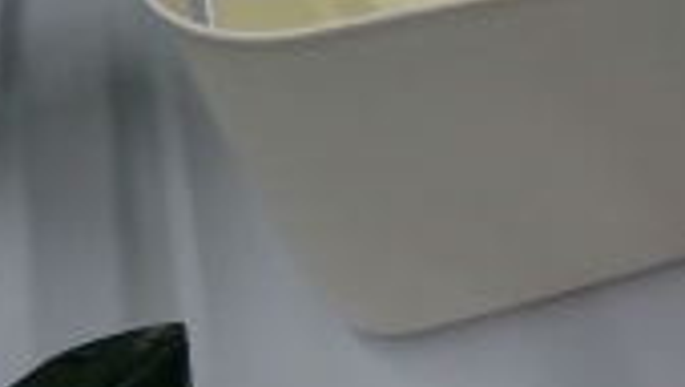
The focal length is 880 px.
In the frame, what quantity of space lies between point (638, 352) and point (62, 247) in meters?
0.225

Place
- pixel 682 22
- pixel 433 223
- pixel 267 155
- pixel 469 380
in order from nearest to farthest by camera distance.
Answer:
pixel 682 22
pixel 267 155
pixel 433 223
pixel 469 380

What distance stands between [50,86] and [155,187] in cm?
8.3

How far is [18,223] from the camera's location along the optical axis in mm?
381

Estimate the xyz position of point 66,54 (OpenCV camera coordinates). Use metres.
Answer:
(-0.120, -0.061, 0.439)

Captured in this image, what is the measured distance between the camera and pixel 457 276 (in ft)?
0.903

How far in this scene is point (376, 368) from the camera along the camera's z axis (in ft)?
1.002

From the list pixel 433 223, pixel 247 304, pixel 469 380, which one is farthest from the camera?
pixel 247 304

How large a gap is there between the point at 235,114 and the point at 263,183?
29 millimetres

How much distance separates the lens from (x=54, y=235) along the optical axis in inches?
14.71

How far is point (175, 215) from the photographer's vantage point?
1.207ft

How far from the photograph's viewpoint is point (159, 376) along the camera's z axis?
0.087 m

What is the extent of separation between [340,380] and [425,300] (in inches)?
1.80

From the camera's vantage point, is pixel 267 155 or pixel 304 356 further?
pixel 304 356

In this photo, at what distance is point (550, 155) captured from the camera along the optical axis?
0.235m

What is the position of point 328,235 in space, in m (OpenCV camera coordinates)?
(-0.003, 0.012, 0.257)

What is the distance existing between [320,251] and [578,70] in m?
0.097

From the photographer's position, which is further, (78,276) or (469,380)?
(78,276)

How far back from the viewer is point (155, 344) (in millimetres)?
89

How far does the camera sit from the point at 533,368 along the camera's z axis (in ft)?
0.957

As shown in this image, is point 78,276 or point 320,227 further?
point 78,276

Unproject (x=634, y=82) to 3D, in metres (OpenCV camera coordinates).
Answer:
(0.073, -0.028, 0.215)

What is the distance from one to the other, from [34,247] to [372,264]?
16.3 cm
